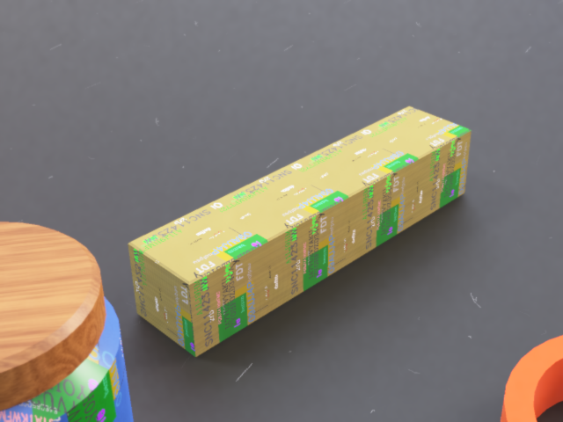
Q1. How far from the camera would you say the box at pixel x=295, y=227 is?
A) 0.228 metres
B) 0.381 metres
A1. B

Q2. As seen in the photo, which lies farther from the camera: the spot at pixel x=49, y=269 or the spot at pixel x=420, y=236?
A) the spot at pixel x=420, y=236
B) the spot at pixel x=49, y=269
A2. A

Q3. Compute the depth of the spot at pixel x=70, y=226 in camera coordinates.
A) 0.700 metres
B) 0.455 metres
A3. B

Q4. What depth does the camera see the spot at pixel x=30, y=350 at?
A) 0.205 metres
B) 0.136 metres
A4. A

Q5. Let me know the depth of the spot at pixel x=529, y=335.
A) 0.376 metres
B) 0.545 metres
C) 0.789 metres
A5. A

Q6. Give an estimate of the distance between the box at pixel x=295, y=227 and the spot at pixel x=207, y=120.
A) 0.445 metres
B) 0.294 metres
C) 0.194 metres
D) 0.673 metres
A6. C

